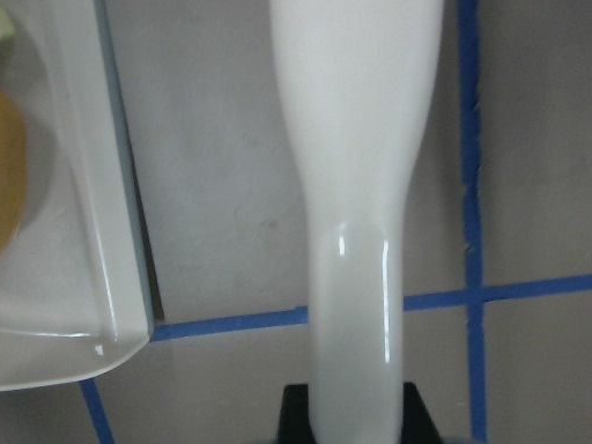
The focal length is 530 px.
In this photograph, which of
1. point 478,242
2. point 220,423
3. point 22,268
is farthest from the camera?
point 220,423

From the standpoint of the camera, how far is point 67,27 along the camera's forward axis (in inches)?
10.23

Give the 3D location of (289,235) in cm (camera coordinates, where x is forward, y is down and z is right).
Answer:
(29.3, 0.7, -0.3)

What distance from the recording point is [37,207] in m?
0.296

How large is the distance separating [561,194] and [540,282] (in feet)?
0.169

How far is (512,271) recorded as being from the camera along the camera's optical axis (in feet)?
0.960

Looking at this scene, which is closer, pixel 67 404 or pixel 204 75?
pixel 204 75

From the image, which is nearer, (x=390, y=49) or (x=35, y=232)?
(x=390, y=49)

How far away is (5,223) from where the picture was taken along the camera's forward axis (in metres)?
0.267

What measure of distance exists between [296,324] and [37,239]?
0.503 feet

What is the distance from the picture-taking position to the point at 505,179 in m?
0.274

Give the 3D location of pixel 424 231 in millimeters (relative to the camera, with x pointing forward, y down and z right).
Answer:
(287, 5, 70)

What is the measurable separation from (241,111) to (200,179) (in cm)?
4.3

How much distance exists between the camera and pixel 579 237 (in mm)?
283

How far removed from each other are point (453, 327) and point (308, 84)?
22.1 centimetres

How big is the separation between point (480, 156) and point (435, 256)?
59 millimetres

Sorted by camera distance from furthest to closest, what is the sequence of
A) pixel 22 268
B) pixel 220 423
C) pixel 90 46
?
pixel 220 423 > pixel 22 268 > pixel 90 46

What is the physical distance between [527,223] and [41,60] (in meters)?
0.263

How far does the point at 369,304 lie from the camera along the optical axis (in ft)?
0.422

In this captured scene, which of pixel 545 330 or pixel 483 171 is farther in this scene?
pixel 545 330

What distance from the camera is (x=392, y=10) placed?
122 mm

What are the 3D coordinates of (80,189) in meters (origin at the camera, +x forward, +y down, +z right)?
(0.291, -0.018, -0.115)

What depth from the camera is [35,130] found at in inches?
11.02
